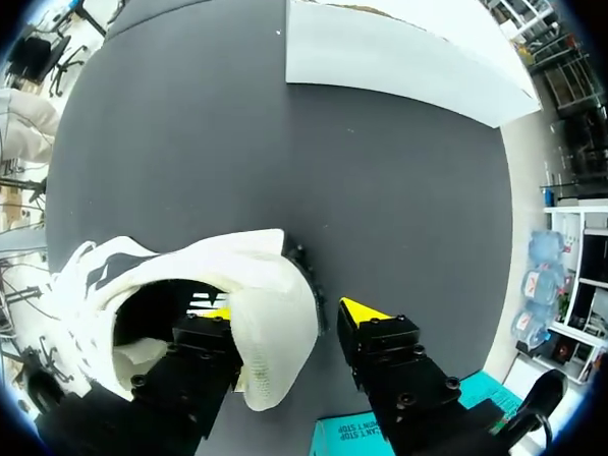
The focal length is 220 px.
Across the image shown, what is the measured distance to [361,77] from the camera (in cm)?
15.6

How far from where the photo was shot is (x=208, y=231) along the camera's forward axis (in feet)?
0.550

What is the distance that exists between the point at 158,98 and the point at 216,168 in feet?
0.389

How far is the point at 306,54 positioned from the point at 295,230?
0.145 m

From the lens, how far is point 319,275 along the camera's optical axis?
0.578 feet

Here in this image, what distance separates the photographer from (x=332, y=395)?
182 millimetres

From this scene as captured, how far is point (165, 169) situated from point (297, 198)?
0.125 meters

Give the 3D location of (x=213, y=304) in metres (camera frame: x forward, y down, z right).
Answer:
(0.131, 0.053, -0.061)

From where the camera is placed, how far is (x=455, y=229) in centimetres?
18.6

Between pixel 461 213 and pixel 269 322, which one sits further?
pixel 461 213

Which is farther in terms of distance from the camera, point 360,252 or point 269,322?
point 360,252

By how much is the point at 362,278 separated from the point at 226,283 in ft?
0.422

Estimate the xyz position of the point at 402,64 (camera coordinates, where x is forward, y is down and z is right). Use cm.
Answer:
(12.7, -13.5, 8.4)

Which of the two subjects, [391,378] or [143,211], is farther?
[143,211]

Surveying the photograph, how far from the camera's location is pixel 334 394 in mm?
183

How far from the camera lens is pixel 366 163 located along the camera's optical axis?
17.6 centimetres

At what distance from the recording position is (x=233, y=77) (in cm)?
16.4

